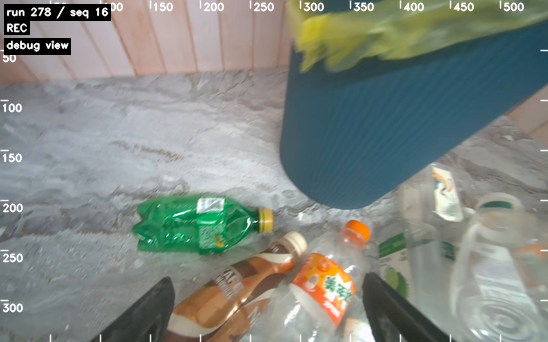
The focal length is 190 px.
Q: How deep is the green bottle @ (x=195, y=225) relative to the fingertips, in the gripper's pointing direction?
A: That'd be 119 millimetres.
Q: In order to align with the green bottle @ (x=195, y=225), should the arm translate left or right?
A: Pretty sure it's left.
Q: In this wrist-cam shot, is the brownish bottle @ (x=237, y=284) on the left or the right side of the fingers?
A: Left for the brownish bottle @ (x=237, y=284).
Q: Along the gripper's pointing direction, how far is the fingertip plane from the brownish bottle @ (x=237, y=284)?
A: 59 millimetres or so.
